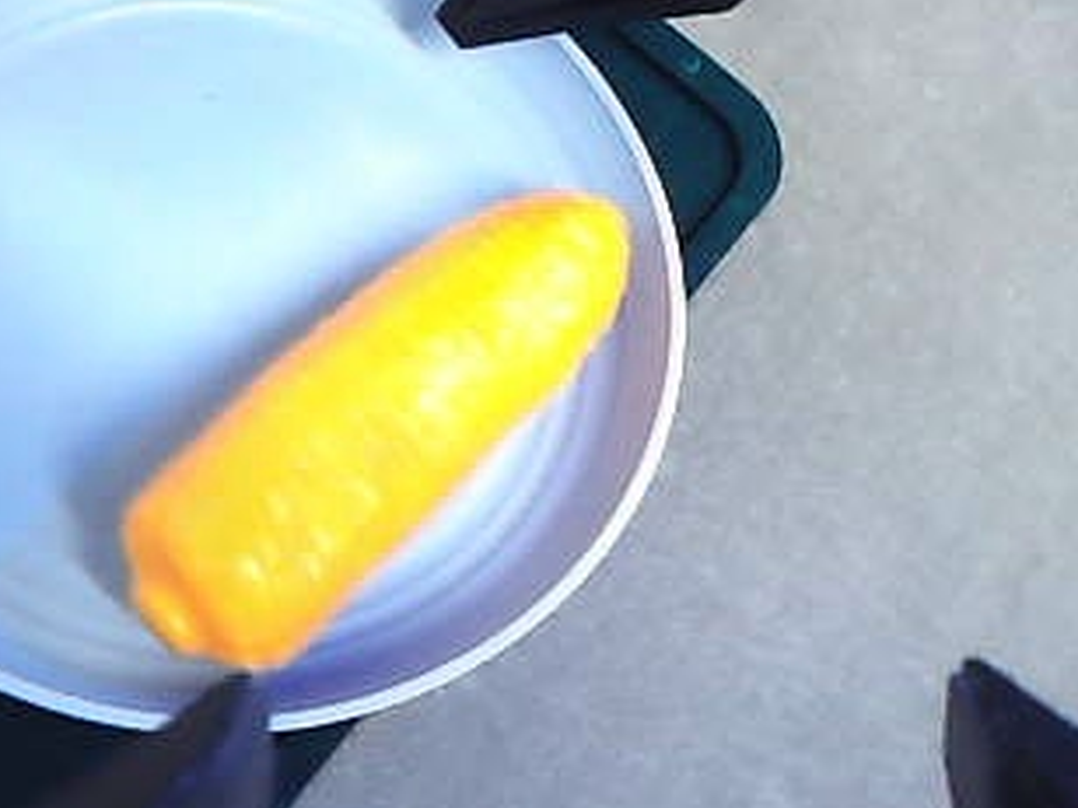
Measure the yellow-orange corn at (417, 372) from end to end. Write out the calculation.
True size ≈ 14.0 cm
Endpoints: (159, 631), (594, 196)
Size in the image = √((594 - 159)² + (631 - 196)²) = 615 px
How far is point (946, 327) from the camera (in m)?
0.43
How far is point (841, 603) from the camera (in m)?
0.39
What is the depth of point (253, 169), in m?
0.39
